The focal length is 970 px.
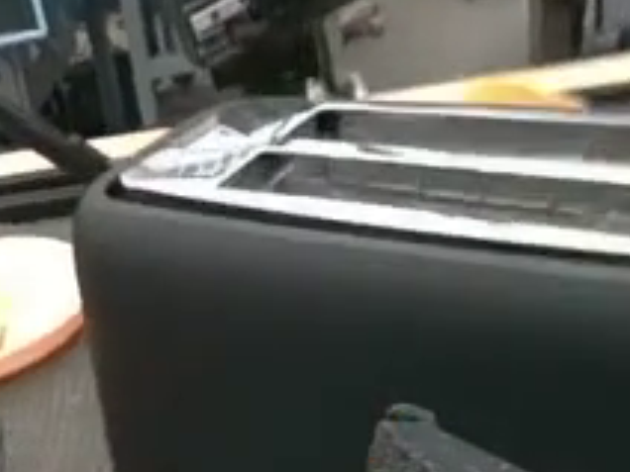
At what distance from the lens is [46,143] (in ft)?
2.402

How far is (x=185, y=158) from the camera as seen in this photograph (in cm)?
34.5

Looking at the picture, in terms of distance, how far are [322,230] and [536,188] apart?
0.064 meters

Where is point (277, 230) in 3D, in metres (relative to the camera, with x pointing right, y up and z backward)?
(-0.013, 0.002, -0.295)

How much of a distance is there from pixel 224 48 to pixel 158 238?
0.884 feet

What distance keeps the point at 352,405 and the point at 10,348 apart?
0.304 meters

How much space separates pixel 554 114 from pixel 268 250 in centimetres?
10.7

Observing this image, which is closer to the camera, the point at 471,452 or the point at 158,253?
the point at 471,452

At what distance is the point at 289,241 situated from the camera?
290 mm

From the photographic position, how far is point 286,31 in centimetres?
56.7

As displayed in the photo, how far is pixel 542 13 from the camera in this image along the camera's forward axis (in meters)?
2.999

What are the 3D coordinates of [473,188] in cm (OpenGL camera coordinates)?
(4.5, 1.4, -31.1)

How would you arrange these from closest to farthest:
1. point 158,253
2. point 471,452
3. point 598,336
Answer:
point 471,452
point 598,336
point 158,253

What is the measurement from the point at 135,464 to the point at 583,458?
17.2cm

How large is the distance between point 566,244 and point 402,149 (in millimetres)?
82

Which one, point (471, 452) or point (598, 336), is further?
point (598, 336)

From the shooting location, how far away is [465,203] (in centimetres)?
29.5

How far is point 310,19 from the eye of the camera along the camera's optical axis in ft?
1.834

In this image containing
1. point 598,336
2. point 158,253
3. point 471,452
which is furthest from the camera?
point 158,253

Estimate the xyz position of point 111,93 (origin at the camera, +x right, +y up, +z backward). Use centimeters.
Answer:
(-58.9, 41.3, -273.3)

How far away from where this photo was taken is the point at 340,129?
38.0 centimetres

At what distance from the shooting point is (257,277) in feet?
0.969
